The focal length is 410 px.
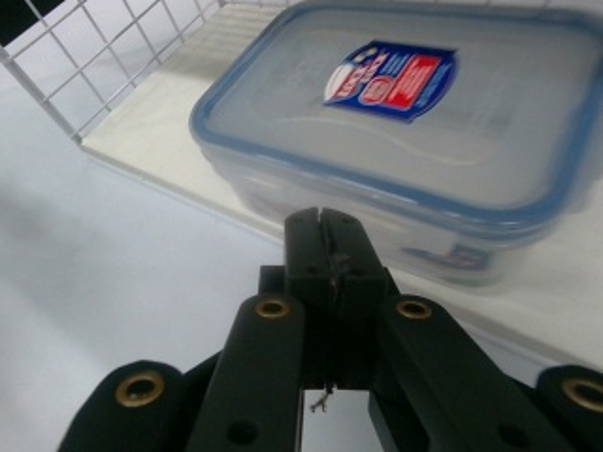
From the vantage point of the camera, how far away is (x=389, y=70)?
141 mm

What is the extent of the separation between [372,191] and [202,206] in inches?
4.94

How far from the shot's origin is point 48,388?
6.64 inches

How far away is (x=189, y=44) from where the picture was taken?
0.925 ft

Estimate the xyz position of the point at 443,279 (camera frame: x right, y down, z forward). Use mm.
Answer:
(49, 19, 146)

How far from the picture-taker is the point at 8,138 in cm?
28.9

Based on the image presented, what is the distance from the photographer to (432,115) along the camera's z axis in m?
0.127

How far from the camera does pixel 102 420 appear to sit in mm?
49

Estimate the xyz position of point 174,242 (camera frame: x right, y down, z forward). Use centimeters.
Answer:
(-6.4, 0.8, 20.1)

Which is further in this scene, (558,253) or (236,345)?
(558,253)

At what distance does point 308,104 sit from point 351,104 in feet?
0.050

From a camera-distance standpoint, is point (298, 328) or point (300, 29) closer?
point (298, 328)

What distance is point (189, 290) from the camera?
0.183 meters

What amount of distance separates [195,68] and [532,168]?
8.56 inches

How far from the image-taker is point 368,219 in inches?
4.59

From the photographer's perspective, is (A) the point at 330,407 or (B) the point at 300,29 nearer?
(A) the point at 330,407

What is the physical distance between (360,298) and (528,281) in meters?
0.093

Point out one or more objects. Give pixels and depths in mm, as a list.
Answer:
- lidded container (415, 123): 127 mm
